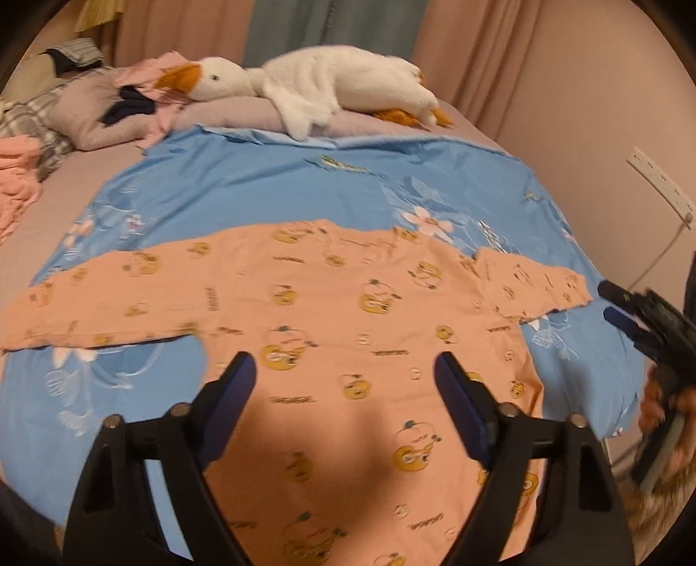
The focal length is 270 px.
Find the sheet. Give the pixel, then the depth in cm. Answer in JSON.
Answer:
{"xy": [244, 183], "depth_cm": 38.3}

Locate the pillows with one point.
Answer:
(96, 115)

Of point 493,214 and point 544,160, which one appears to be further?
point 544,160

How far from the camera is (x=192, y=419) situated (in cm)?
6.4

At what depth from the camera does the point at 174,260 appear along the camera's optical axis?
0.259 meters

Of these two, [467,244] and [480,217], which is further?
[480,217]

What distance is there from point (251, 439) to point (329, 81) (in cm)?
69.6

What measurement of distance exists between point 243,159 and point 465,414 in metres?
0.519

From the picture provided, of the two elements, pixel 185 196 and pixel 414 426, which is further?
pixel 185 196

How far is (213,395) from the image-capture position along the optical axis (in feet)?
0.246

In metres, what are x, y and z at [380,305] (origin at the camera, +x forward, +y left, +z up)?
(0.279, -0.034, -0.022)

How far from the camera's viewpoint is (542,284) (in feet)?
1.271

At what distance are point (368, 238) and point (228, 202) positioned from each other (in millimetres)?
208

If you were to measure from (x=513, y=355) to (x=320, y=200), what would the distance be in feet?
1.137

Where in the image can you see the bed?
[57, 209]

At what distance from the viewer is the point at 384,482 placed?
16.2cm

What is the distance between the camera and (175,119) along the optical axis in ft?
1.527

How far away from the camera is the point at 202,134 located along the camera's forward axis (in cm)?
47.2

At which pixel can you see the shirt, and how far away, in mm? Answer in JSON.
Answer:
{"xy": [339, 304], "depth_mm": 270}

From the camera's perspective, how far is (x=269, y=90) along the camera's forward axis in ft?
1.746

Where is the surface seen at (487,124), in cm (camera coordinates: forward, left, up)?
(127.7, -86.0, 99.4)
